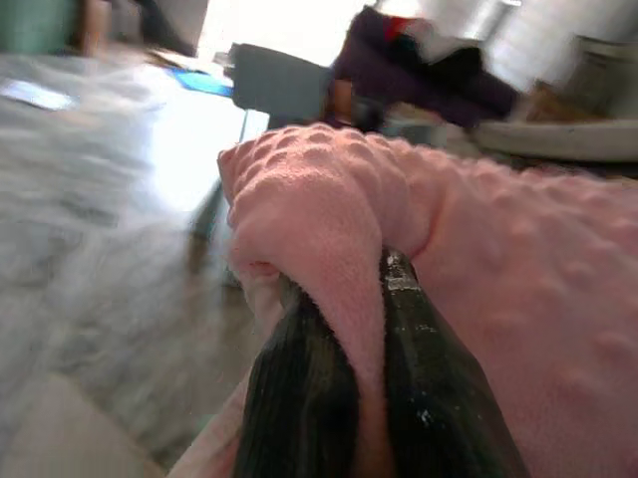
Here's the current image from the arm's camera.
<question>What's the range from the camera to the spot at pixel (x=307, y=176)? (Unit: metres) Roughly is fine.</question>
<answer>About 0.08 metres from the camera.</answer>
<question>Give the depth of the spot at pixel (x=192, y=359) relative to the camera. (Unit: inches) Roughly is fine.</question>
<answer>I'd say 36 inches.</answer>
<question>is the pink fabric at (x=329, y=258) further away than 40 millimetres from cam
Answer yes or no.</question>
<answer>Yes.</answer>
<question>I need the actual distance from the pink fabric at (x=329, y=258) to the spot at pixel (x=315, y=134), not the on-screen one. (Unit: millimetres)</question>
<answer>It comes to 75 millimetres.</answer>
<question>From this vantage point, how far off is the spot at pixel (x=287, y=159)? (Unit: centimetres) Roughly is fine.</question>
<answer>Around 11 centimetres.</answer>
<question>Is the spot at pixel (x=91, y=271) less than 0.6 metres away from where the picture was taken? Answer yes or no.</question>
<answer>No.</answer>
